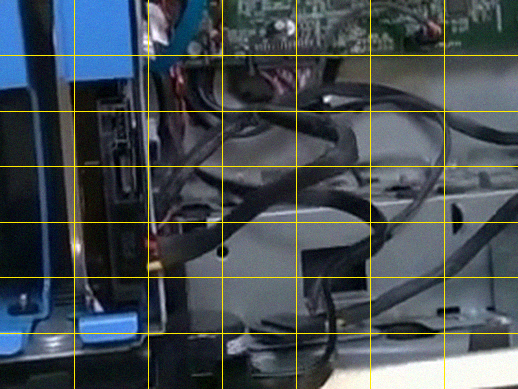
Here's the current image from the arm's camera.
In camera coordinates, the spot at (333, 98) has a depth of 14.2 in.
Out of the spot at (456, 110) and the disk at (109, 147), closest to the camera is the disk at (109, 147).
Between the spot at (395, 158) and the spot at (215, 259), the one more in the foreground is the spot at (215, 259).
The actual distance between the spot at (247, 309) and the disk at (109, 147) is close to 3.6 in.
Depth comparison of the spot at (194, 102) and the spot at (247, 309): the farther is the spot at (194, 102).
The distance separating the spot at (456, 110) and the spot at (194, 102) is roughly 5.3 in.
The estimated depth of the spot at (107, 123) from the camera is 7.9 in.
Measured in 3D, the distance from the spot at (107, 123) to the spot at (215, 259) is 3.2 in.
